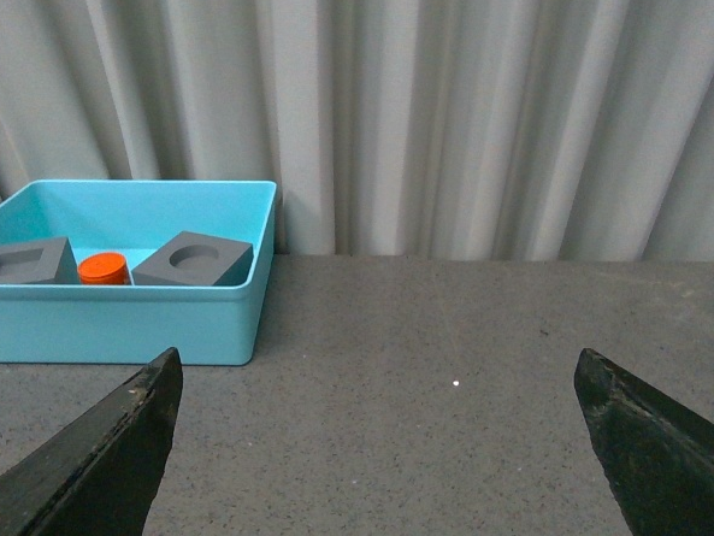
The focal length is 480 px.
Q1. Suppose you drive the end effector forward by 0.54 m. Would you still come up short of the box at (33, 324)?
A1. no

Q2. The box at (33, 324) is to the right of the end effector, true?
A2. no

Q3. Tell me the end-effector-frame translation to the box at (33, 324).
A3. left by 0.282 m, down by 0.208 m and forward by 0.270 m

